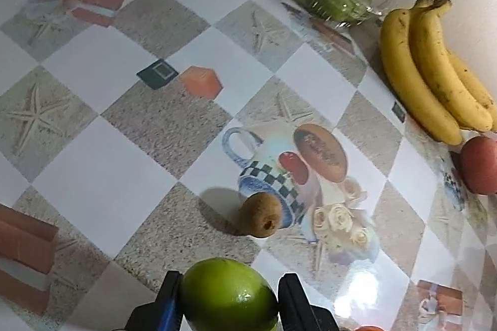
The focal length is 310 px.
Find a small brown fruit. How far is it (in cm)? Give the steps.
Pixel: (260, 213)
Endpoints: (260, 192), (260, 237)
Apparent size = 237 - 192 = 45 px
Actual size: about 2.6 cm
Distance from the camera = focal length * actual size / apparent size = 310 * 2.6 / 45 = 17.9 cm
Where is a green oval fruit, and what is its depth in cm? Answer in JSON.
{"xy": [229, 306], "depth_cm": 10.1}
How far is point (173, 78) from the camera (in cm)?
20.0
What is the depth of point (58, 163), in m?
0.160
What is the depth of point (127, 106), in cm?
18.4
